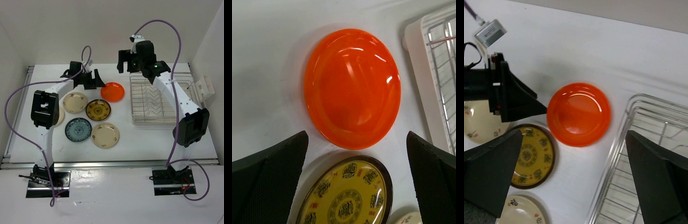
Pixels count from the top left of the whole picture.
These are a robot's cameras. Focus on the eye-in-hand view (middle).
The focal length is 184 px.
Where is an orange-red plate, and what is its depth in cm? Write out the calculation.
Location: (352, 89)
Endpoints: (352, 28), (352, 149)
Size in pixels = 149 - 28 = 121 px
Real size ≈ 14.7 cm
Depth = focal length * real size / size in pixels = 184 * 14.7 / 121 = 22.4 cm
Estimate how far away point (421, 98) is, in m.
0.313
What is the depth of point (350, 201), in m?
0.248
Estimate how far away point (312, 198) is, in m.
0.211
